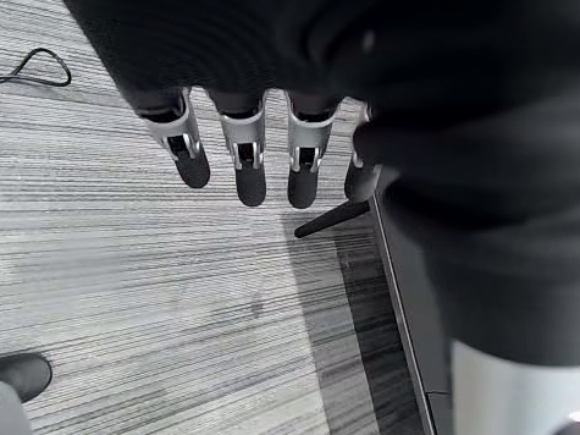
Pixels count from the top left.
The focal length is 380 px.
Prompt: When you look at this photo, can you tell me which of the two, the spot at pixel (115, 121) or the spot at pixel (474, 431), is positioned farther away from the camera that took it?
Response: the spot at pixel (115, 121)

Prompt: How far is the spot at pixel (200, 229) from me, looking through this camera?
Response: 706 mm

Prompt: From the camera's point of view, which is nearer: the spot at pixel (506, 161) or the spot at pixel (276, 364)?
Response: the spot at pixel (506, 161)

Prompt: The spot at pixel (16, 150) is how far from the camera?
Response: 574 mm

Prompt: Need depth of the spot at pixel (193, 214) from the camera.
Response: 706 mm

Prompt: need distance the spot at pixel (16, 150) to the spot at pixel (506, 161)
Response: 686 mm

